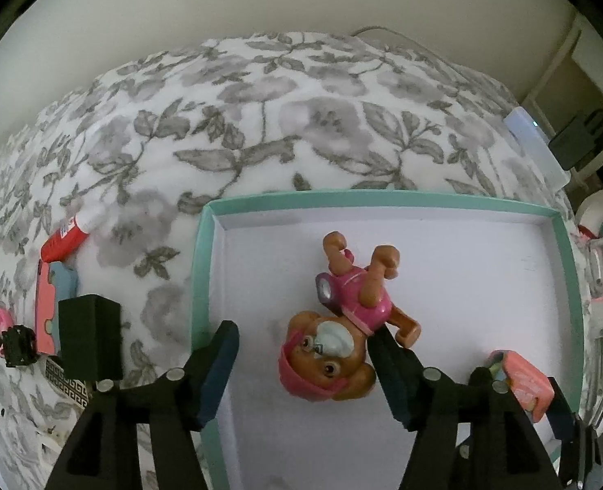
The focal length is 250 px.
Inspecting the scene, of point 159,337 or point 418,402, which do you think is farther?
point 159,337

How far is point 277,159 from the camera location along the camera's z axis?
0.552 ft

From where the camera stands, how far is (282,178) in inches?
6.42

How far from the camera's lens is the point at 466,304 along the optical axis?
0.446 ft

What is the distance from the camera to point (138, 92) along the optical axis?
0.687 ft

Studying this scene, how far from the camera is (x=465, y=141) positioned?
0.627 ft

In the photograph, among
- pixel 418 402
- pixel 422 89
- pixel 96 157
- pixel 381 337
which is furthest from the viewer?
pixel 422 89

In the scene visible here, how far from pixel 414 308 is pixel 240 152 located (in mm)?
156

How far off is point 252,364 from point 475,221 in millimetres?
181

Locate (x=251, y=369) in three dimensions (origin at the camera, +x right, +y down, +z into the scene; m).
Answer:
(-0.027, 0.067, 0.122)

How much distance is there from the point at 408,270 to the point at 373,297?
59 mm

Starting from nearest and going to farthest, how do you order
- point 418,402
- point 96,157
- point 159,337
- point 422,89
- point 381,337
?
point 418,402 → point 381,337 → point 159,337 → point 96,157 → point 422,89

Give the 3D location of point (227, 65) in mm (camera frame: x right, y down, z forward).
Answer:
(-82, -203, 219)

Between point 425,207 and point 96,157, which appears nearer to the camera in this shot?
point 425,207

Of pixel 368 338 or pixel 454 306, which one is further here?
pixel 454 306

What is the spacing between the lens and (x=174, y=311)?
133 mm

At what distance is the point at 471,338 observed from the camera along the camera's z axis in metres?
0.13

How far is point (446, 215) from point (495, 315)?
81mm

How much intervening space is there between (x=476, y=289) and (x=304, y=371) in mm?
130

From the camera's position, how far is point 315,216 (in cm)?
14.4

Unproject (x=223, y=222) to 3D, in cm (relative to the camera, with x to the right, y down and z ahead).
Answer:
(-4.5, -1.3, 13.8)

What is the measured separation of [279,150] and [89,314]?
16.6 cm

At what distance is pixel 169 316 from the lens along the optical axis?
0.432 feet
